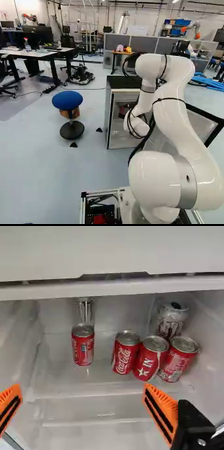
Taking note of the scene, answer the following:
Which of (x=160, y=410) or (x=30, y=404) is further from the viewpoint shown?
(x=30, y=404)

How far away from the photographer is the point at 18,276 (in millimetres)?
165

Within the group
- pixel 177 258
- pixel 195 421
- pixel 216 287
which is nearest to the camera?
pixel 195 421

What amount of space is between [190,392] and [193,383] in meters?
0.026

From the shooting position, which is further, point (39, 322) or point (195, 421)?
point (39, 322)

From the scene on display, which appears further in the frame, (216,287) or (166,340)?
(166,340)

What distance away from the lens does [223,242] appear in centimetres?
20.1

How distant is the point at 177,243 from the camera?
7.45 inches

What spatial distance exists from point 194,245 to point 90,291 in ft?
0.398

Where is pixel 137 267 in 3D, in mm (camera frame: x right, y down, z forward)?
(27, -79, 195)

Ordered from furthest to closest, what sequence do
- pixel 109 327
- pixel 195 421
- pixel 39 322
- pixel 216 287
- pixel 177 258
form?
pixel 109 327
pixel 39 322
pixel 216 287
pixel 177 258
pixel 195 421

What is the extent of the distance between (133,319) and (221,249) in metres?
0.366

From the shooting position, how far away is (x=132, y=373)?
0.404m

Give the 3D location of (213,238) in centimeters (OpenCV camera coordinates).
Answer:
(10.4, -10.4, 19.5)

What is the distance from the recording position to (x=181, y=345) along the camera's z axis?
359 millimetres

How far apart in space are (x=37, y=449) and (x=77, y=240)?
0.483 m

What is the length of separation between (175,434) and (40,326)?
46.8 centimetres

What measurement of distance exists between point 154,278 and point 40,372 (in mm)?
357

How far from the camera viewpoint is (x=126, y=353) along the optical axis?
356 mm

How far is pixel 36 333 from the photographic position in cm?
42.9

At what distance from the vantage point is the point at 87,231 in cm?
15.8

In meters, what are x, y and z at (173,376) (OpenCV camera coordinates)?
(0.138, 0.091, 0.385)

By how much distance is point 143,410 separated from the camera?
0.487 m
